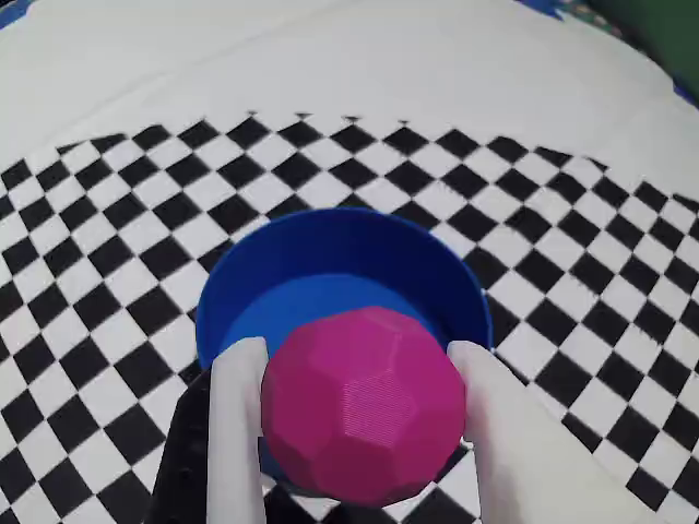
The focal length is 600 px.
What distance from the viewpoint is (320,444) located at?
89 mm

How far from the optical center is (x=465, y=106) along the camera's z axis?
34.5 centimetres

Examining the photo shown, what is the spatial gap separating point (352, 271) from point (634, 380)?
0.437 ft

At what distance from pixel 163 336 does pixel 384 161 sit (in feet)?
0.474

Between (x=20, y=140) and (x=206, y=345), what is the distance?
21.8 cm

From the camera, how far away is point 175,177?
28.5 cm

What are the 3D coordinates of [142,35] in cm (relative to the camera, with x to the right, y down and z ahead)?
(-18.2, -16.1, 37.1)

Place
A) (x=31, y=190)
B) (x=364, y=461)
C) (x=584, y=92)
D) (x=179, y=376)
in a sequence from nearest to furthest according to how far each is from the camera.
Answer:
(x=364, y=461)
(x=179, y=376)
(x=31, y=190)
(x=584, y=92)

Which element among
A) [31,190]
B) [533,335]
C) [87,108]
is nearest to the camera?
[533,335]

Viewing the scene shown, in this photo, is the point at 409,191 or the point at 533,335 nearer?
the point at 533,335

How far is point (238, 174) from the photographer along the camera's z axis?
29.0 centimetres

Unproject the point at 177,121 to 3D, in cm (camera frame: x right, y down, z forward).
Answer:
(-12.2, -7.7, 31.3)

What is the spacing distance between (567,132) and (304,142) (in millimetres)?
156

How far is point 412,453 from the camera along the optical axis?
91 millimetres

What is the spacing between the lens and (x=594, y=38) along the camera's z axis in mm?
433

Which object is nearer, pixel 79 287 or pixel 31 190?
pixel 79 287

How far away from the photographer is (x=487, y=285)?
263mm

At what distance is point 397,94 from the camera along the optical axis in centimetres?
34.5

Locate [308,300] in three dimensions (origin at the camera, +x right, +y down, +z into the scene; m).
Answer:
(-0.035, 0.018, 0.248)

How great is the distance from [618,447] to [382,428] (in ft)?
0.550

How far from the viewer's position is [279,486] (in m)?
0.196

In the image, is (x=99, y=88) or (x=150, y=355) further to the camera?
(x=99, y=88)

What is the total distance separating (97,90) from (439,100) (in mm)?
219
